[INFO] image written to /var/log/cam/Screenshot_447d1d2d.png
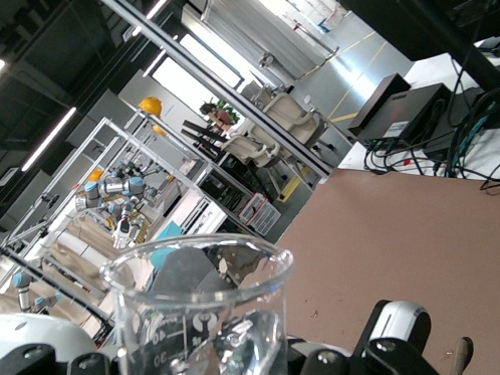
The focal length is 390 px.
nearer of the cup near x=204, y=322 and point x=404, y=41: cup near x=204, y=322
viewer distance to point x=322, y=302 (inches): 34.7
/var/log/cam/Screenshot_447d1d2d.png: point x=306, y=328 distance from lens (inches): 34.0
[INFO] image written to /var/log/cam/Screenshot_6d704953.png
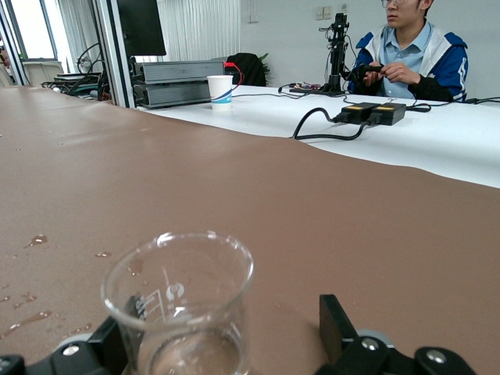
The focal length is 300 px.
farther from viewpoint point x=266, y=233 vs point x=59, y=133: point x=59, y=133
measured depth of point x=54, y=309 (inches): 6.7
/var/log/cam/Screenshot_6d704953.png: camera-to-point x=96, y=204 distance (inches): 11.4
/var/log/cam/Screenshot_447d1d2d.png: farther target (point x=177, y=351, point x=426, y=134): point x=426, y=134
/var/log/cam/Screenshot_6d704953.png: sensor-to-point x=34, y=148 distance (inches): 18.6
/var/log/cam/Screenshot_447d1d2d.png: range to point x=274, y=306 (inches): 4.2
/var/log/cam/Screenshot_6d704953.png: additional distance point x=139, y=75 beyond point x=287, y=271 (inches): 25.0
